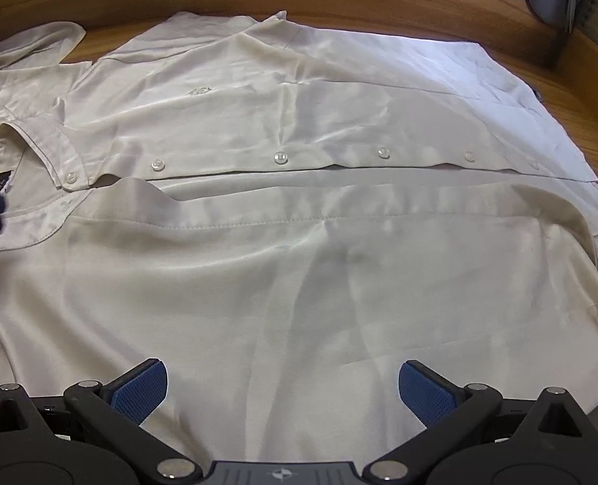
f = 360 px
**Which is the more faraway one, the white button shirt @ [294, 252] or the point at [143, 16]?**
The point at [143, 16].

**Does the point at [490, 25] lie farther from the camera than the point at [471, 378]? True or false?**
True.

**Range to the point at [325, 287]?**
241 mm.

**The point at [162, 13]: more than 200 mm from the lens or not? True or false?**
True.

